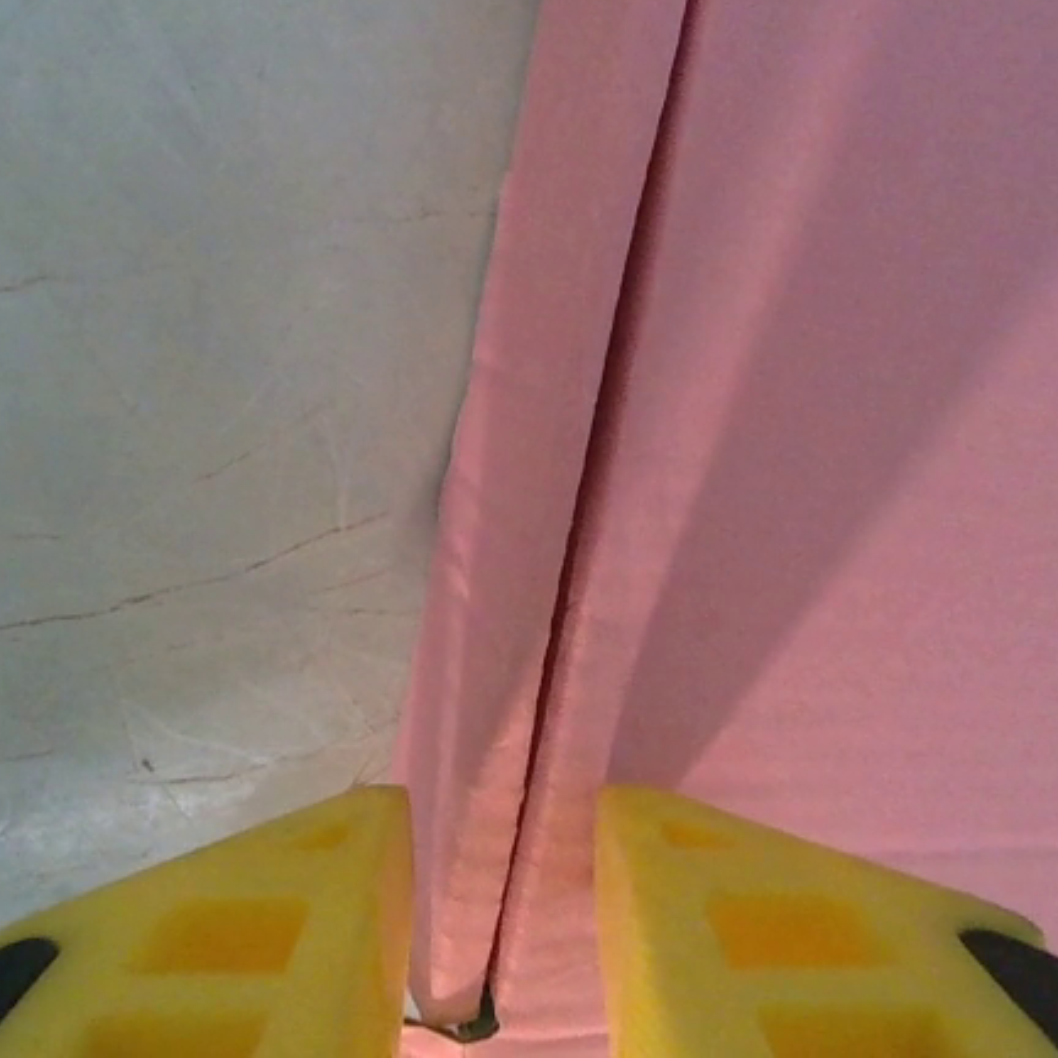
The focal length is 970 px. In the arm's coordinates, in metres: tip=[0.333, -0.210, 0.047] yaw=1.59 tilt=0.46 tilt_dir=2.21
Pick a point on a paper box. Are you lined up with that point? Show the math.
Paper box: at (951, 373)
Where the gripper would land: (444, 756)
Error right in the image ≈ 0.073 m
Error up in the image ≈ 0.040 m
Image right, in the arm's axes = (cos(yaw), sin(yaw)) = (cos(1.59), sin(1.59)) = (-0.019, 1.000)
Image up, in the arm's axes = (-sin(yaw), cos(yaw)) = (-1.000, -0.019)
Move = error right * image right + error up * image up = 0.073 * (-0.019, 1.000) + 0.040 * (-1.000, -0.019) = (-0.041, 0.072) m
Target = tip + move = (0.333, -0.210) + (-0.041, 0.072) = (0.292, -0.138) m
Distance to move = sqrt((-0.041)^2 + 0.072^2) = 0.083 m
Lined up (within 0.02 m)? 0.083 >= 0.02, so no
